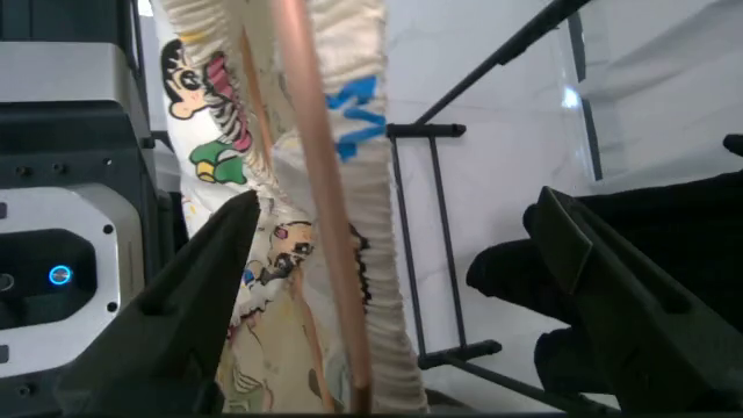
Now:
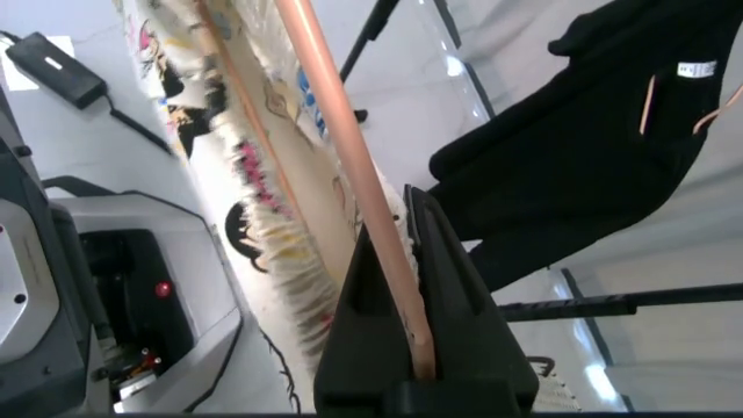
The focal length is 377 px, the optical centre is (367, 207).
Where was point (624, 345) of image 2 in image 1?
out of view
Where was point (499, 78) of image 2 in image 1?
[617, 125]
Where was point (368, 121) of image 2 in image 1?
[464, 137]
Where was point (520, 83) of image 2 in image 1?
[641, 137]
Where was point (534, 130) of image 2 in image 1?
[678, 235]
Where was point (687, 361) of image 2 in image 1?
out of view
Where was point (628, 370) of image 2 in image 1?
out of view
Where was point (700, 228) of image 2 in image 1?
out of view
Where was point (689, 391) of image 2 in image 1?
out of view
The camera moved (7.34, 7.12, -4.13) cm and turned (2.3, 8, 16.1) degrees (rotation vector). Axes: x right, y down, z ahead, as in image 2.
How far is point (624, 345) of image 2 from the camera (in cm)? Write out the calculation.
In image 1: out of view, so can't triangulate
Depth ≈ 139.6 cm
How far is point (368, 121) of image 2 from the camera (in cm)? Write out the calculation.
In image 1: (464, 137)
Lens distortion: small
With the camera's turn undone = (464, 137) rotated by (-2.3, -8, -16.1) degrees = (389, 138)
Shift in x = 389 − 368 = 21 px
Pixels from centre = 389 − 367 = 22 px
Depth = (focal length × move right − pixels from centre × move ahead) / shift = (377 × 7.34 − 22 × (-4.13)) / 21 = (2767.18 − (-90.86)) / 21 = 2858.04 / 21 = 136.1 cm
